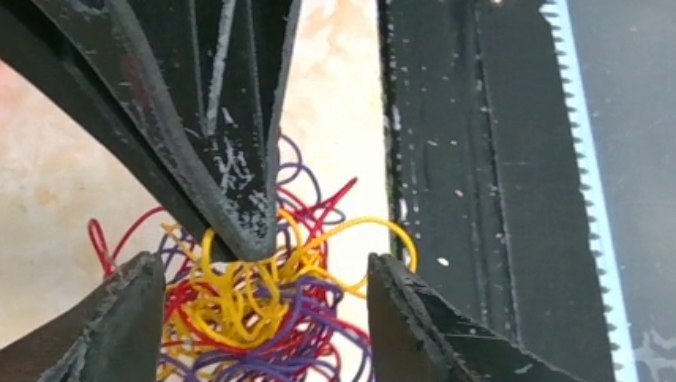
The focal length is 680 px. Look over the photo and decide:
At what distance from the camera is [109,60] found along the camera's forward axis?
0.407 feet

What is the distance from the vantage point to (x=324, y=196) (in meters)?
0.423

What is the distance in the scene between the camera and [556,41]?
19.14 inches

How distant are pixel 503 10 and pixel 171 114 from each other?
1.310 ft

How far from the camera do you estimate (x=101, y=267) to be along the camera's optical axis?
382mm

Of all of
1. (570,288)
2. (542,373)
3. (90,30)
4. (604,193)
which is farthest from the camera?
(604,193)

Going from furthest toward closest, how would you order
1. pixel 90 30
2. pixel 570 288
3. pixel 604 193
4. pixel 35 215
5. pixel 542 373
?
pixel 604 193 → pixel 570 288 → pixel 35 215 → pixel 90 30 → pixel 542 373

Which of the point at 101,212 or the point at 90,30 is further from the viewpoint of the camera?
the point at 101,212

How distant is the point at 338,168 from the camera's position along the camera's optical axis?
1.413ft

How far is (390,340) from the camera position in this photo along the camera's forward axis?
12.3 cm

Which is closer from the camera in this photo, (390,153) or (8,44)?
(8,44)

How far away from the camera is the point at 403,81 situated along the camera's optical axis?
0.460m

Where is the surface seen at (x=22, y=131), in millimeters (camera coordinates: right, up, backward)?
(-197, 37, -408)

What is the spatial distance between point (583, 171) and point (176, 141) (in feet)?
1.191

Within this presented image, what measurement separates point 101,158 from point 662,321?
1.137 feet

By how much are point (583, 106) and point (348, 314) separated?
0.214m

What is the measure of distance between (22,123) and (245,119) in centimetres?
30.9

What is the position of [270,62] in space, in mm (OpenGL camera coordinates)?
(-16, 31, -161)

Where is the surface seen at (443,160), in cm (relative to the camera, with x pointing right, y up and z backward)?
(6.5, 2.0, -44.1)

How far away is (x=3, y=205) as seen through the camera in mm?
389

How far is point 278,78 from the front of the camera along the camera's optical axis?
16.1 cm

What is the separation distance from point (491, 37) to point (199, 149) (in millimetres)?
373
